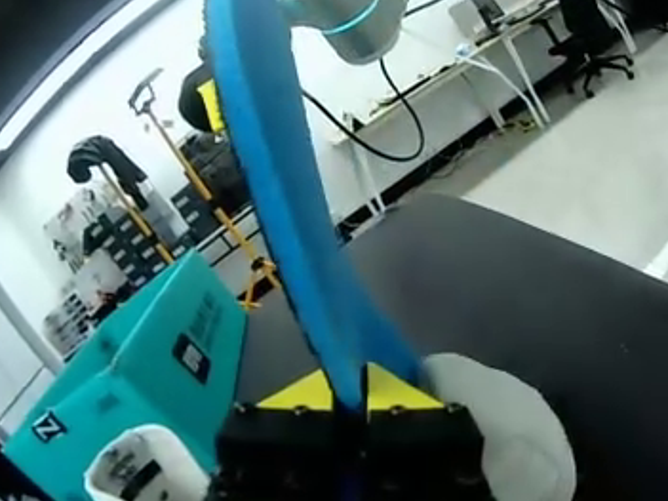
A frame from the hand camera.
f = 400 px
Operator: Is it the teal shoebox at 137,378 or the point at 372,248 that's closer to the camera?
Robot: the teal shoebox at 137,378
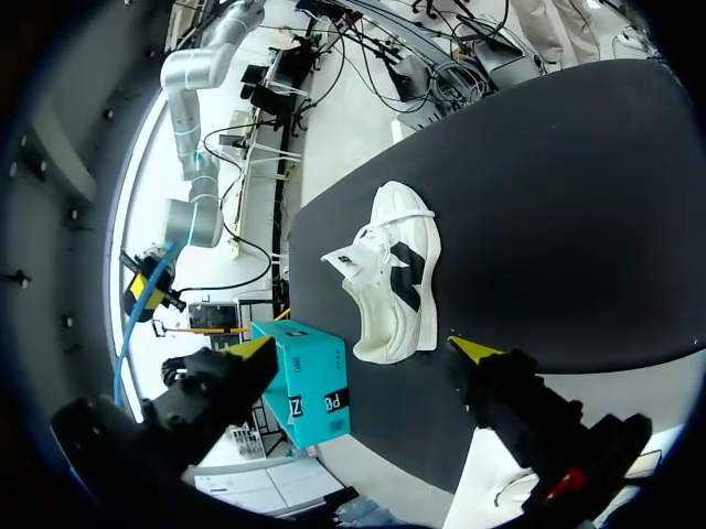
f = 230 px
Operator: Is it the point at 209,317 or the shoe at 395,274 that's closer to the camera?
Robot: the shoe at 395,274
